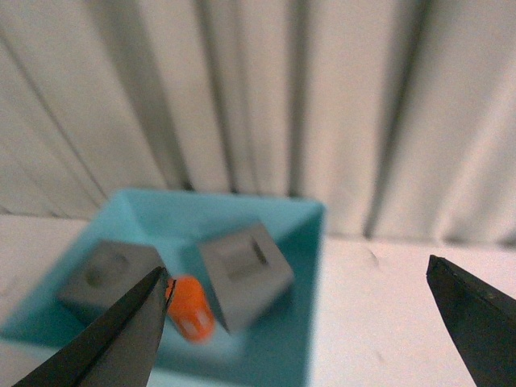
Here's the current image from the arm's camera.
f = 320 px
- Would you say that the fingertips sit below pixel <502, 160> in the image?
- Yes.
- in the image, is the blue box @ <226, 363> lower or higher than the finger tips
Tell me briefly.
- In the image, the blue box @ <226, 363> appears lower than the finger tips.
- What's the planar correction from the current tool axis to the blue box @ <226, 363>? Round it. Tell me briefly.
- Move the gripper 4 cm left and 28 cm down.
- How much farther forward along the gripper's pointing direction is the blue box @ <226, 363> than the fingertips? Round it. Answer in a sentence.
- Along the gripper's pointing direction, the blue box @ <226, 363> lies ahead of the fingertips by 15 cm.
